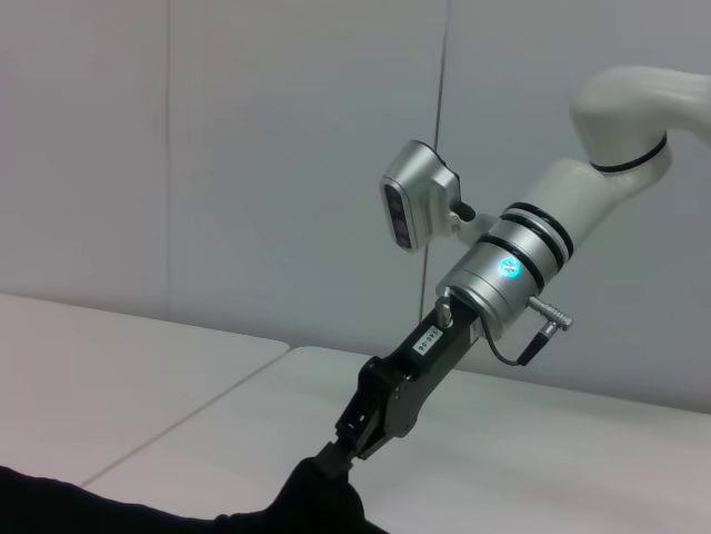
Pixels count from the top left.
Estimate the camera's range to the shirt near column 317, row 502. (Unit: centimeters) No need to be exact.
I'd say 44 cm.
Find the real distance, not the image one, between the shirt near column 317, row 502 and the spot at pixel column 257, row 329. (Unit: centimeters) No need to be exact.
Estimated: 56 cm.
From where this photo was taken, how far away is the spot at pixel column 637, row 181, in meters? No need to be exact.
About 0.51 m.
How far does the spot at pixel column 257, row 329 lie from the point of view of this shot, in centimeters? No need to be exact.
Its depth is about 98 cm.
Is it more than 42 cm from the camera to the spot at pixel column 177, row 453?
yes
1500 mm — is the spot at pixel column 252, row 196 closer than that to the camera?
yes
